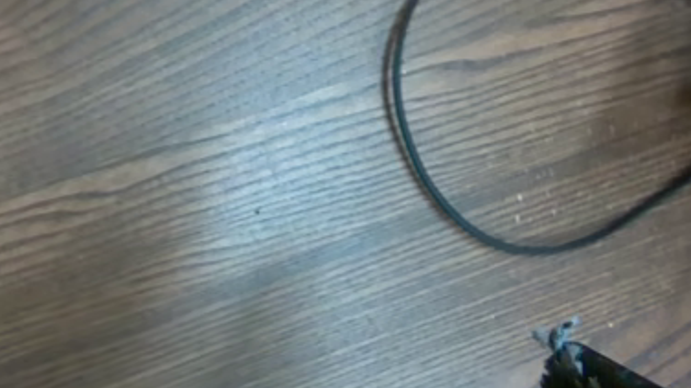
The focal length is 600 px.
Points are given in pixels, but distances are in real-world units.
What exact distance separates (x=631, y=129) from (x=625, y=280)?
0.080 m

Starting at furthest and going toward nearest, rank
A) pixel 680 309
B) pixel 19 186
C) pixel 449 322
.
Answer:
pixel 680 309
pixel 449 322
pixel 19 186

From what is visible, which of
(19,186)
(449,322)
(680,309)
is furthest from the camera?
(680,309)

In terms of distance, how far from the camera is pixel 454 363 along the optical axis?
0.312 meters

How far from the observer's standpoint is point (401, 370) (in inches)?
12.01

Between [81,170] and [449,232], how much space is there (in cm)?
18.5

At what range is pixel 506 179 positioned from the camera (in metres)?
0.322

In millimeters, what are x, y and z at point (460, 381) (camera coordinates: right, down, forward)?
(55, 92, 312)

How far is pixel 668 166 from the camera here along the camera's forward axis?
0.344 meters

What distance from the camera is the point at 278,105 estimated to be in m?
0.296

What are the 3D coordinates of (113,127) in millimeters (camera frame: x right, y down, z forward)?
(-113, -32, 276)

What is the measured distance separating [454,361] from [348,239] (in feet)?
0.264

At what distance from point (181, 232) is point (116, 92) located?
0.075m

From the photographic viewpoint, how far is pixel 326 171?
0.984 feet

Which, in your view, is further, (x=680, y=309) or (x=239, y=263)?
(x=680, y=309)

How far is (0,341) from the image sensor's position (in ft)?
0.855

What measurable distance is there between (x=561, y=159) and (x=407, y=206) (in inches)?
3.46

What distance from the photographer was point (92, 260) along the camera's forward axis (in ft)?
0.892

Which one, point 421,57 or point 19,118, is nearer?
point 19,118

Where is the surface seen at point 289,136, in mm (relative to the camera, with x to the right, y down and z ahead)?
(-29, -29, 296)

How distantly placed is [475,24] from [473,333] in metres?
0.159

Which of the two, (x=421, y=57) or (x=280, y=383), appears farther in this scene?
(x=421, y=57)

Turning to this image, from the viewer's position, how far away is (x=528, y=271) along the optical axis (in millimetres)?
323
